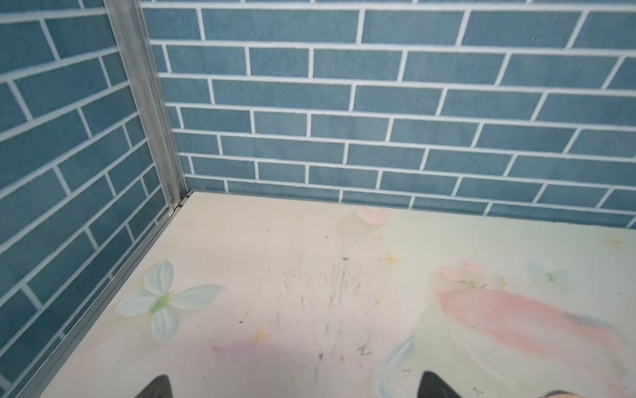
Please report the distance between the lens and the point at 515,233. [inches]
17.6 inches, roughly.
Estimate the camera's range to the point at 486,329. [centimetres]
The depth is 31.2 centimetres.
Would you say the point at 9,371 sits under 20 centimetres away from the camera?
No
